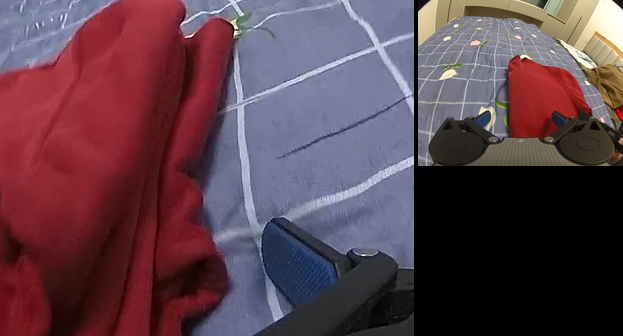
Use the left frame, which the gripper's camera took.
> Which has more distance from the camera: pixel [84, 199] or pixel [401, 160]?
pixel [401, 160]
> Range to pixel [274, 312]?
about 0.135 m
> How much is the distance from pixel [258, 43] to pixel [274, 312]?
about 0.157 m
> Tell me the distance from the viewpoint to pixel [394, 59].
about 0.194 m
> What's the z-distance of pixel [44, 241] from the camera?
about 0.119 m
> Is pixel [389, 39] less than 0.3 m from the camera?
yes
